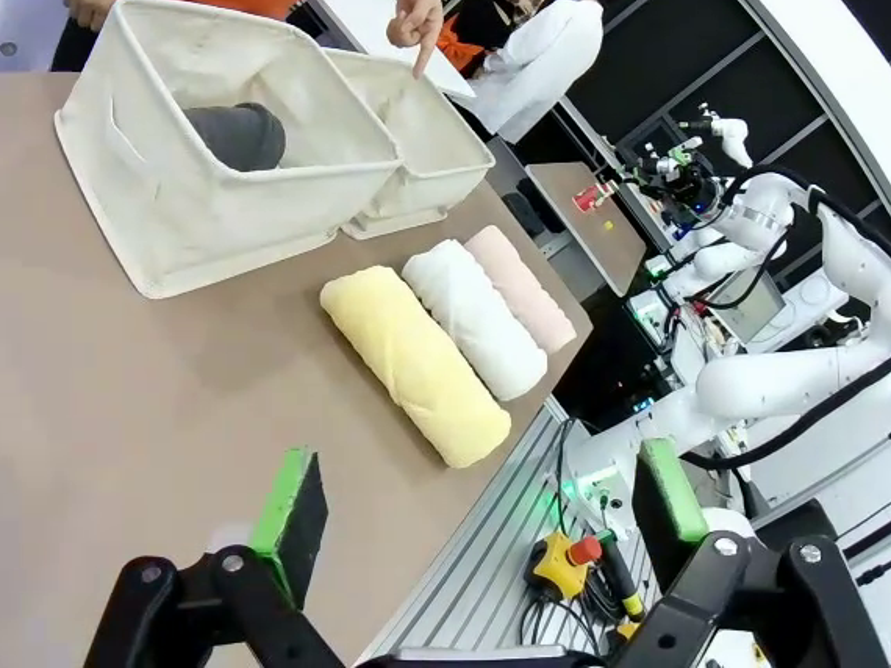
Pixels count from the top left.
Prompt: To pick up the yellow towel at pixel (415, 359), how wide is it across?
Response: Something like 0.077 m.

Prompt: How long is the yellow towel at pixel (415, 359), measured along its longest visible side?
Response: Maybe 0.214 m.

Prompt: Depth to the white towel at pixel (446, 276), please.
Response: Roughly 0.667 m from the viewpoint.

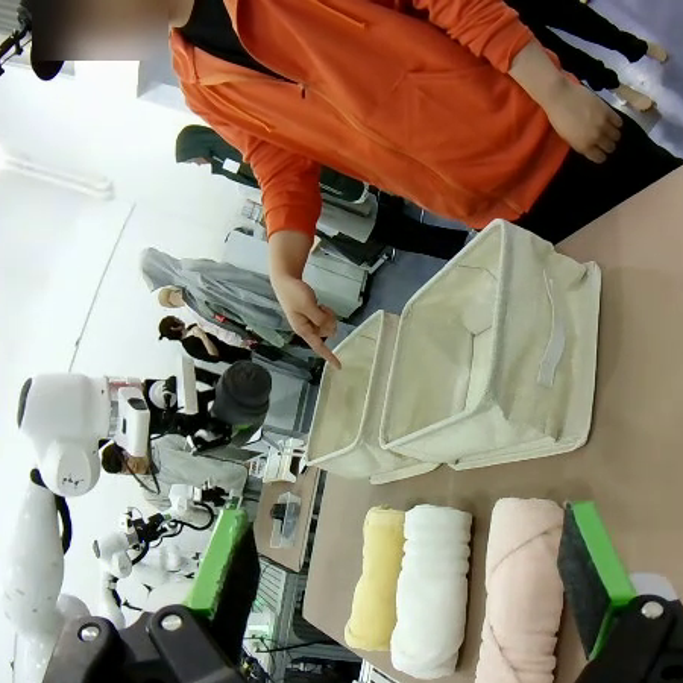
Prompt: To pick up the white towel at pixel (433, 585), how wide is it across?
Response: Something like 0.081 m.

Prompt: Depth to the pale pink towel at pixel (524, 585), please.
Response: Roughly 0.473 m from the viewpoint.

